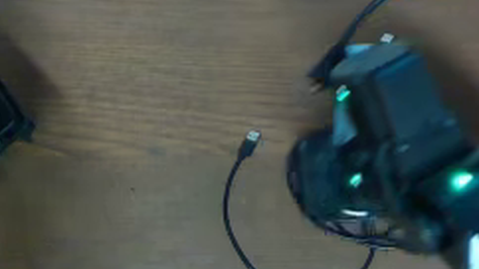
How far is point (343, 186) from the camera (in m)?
0.70
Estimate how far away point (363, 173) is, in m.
0.67
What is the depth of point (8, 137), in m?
0.82
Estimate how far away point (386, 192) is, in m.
0.64
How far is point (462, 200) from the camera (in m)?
0.55
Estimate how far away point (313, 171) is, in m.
0.71
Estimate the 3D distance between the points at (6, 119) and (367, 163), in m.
0.33
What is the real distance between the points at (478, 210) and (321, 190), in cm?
19.0
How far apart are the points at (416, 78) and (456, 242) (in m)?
0.11
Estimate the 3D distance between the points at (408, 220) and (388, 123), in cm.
7.2
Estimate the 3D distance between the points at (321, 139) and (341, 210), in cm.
6.1
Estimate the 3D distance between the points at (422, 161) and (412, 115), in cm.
3.2
